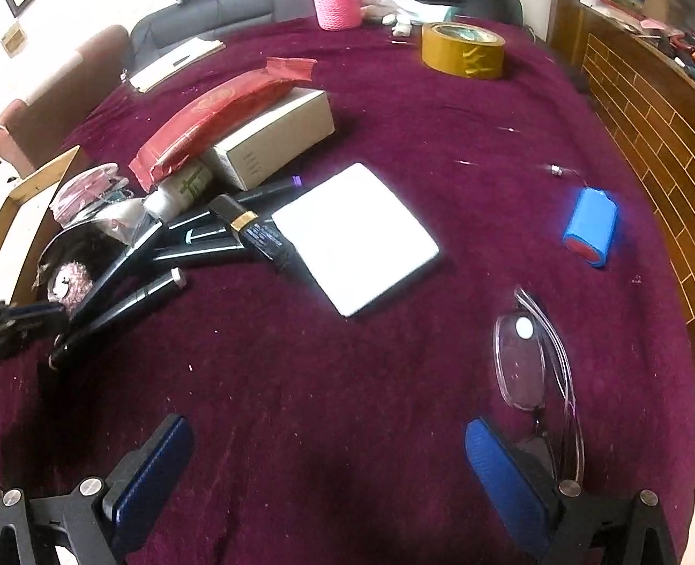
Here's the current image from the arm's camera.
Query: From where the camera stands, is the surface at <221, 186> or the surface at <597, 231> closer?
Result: The surface at <597, 231>.
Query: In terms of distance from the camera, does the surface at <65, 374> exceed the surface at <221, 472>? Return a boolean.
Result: True
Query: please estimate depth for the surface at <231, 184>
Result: 25.4 centimeters.
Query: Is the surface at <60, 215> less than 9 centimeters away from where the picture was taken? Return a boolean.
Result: False
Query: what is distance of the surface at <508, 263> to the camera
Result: 19.8 centimeters.
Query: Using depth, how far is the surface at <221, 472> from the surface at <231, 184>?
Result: 21.6 centimeters.
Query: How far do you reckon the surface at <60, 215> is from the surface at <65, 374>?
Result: 14.7 centimeters.
